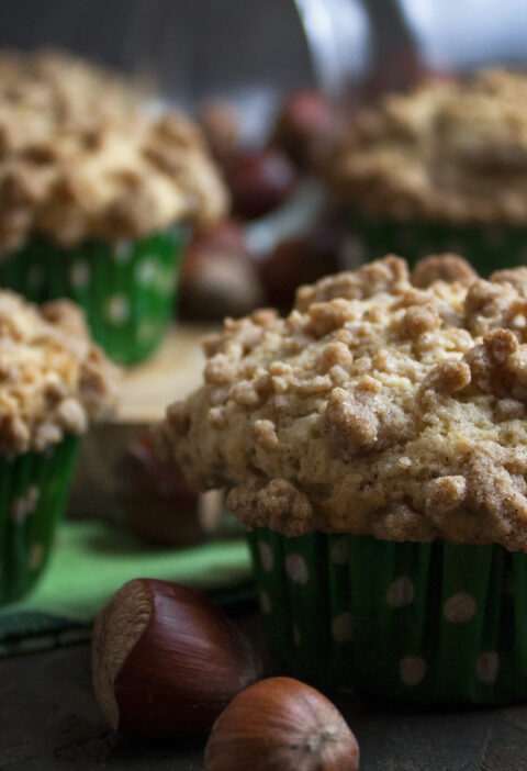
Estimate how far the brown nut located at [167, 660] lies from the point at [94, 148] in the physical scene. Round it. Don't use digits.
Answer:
ten centimetres
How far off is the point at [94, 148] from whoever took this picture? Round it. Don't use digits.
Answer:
twenty-six centimetres
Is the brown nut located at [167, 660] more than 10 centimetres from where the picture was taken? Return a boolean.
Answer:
true
